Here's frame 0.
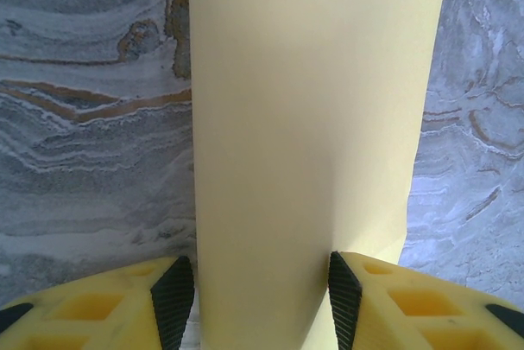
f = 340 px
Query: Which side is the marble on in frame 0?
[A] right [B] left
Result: [B] left
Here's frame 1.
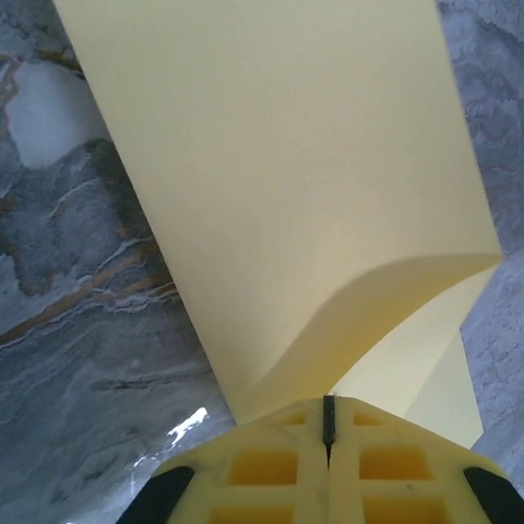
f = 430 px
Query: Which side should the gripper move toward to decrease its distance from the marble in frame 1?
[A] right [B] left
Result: [B] left
